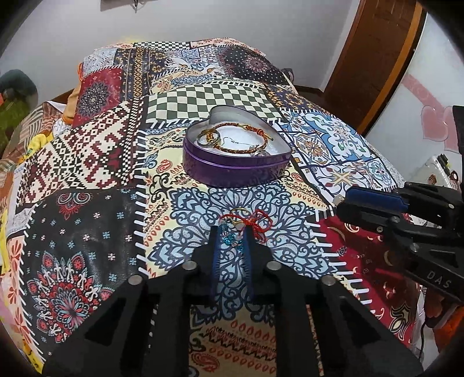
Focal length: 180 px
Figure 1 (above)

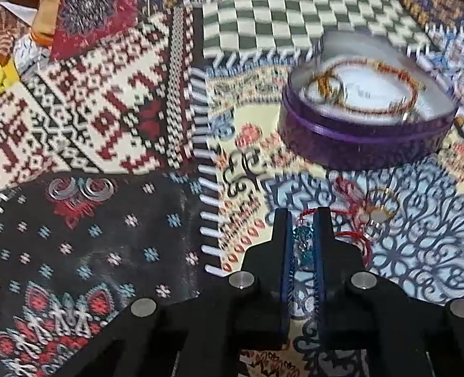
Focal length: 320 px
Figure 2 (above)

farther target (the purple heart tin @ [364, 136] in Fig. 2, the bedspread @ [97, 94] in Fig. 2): bedspread
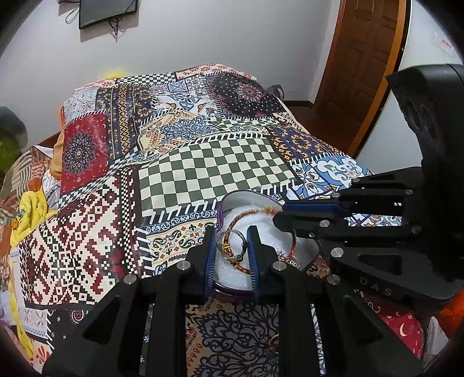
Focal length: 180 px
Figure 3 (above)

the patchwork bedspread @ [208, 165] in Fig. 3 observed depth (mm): 229
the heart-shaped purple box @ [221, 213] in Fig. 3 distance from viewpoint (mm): 153
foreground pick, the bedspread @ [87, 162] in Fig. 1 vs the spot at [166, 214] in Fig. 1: spot at [166, 214] in Fig. 1
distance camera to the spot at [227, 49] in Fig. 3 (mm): 1096
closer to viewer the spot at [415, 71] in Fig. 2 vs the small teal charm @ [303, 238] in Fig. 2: small teal charm @ [303, 238] in Fig. 2
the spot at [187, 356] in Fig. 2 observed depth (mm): 62
